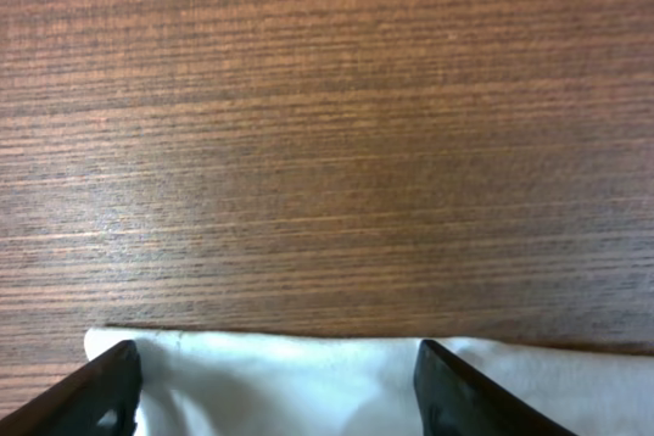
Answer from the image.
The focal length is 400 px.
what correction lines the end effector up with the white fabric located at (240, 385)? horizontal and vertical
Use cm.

left 1.0cm, then down 1.2cm

